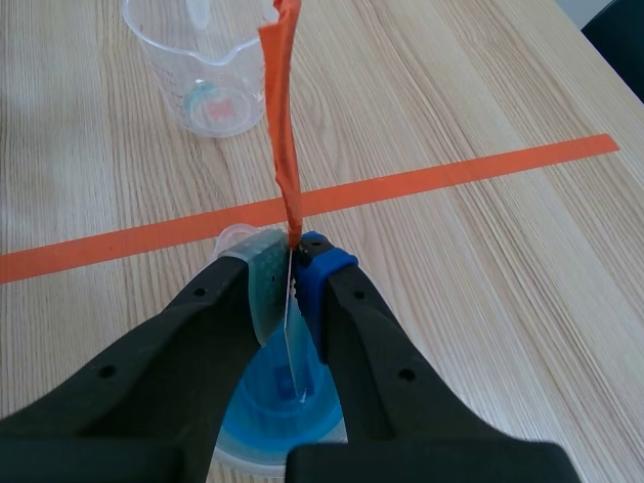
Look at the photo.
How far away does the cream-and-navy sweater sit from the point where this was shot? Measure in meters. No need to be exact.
This image doesn't seem to have a cream-and-navy sweater in it.
Do you have the blue solution in sight? True or false?
True
